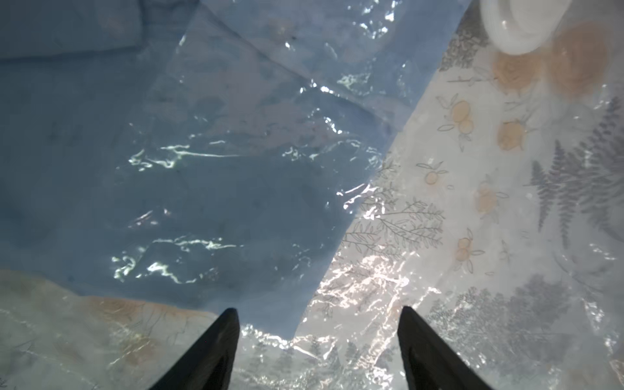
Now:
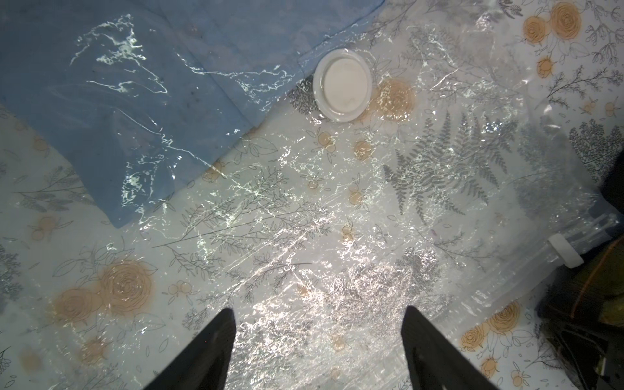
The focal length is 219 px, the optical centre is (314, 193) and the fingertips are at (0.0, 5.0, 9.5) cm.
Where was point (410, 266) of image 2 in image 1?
[532, 296]
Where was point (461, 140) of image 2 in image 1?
out of view
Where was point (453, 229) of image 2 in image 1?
[599, 257]
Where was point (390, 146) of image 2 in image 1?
[550, 133]
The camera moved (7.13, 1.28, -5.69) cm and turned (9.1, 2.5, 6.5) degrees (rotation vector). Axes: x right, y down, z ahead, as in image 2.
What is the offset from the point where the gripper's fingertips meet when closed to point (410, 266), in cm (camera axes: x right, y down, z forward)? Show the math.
In image 1: (532, 296)
Lens distortion: small
Corrected for the turn = (532, 296) rotated by (-9.1, -2.5, -6.5) degrees = (543, 309)
Parallax in x = 543 - 410 = 133 px
Pixels from centre = 543 - 314 = 229 px
Depth = (focal length * move right - pixels from centre * move ahead) / parallax = (219 * 7.13 - 229 * (-5.69)) / 133 = (1561.47 - (-1303.01)) / 133 = 2864.48 / 133 = 21.5 cm
Right of the camera ≈ 9.5 cm
Down from the camera ≈ 6.7 cm
Offset = (right, down, depth) - fingertips = (9.5, 6.7, 21.5) - (0.0, 5.0, 9.5) = (9.5, 1.7, 12.0) cm
Is that point where the fingertips would close? no
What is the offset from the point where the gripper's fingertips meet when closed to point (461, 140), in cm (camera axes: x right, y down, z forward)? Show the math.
In image 1: out of view, so can't triangulate
Depth ≈ 22.3 cm
Right of the camera ≈ 15.1 cm
Down from the camera ≈ -5.0 cm
Offset = (right, down, depth) - fingertips = (15.1, -5.0, 22.3) - (0.0, 5.0, 9.5) = (15.1, -10.0, 12.8) cm
Is that point where the fingertips would close? no
